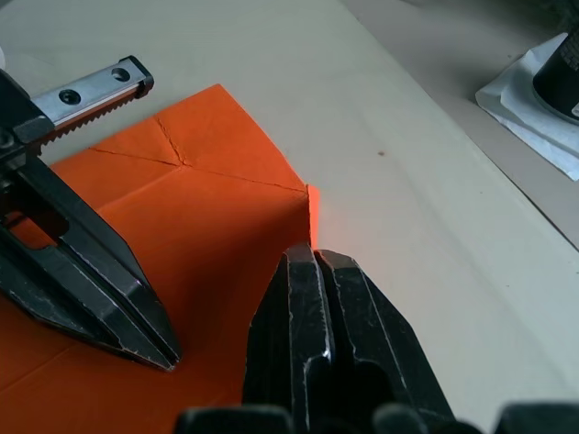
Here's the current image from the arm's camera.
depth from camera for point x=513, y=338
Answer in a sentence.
The z-distance from the camera to point x=513, y=338 is 14.4 cm.
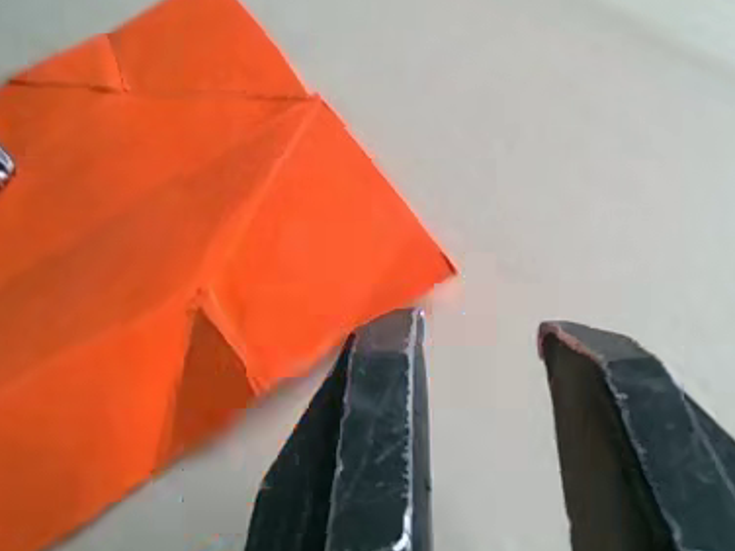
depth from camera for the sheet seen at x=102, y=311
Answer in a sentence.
The z-distance from the camera to the sheet seen at x=102, y=311 is 16.4 cm.
